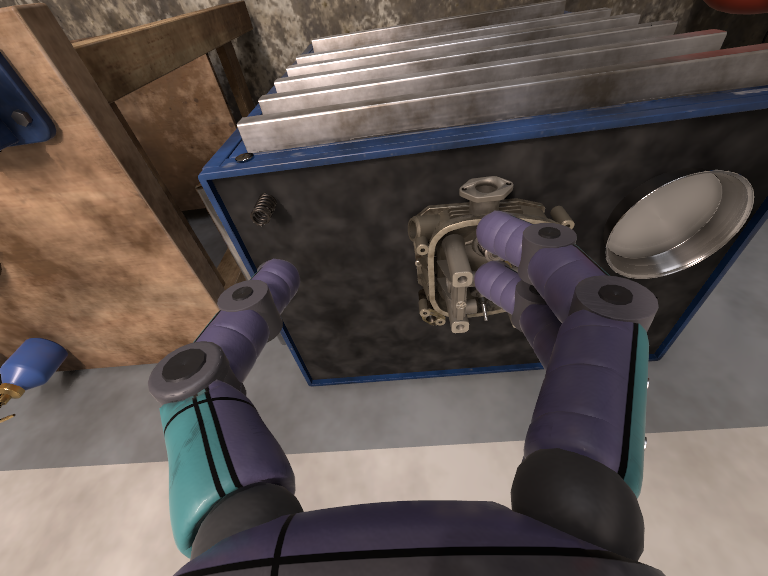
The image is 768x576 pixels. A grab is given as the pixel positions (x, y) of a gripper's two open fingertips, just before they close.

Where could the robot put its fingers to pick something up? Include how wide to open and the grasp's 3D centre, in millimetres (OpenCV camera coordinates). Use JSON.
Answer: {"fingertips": [[249, 195], [283, 212]], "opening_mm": 43, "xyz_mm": [-140, -101, 406]}

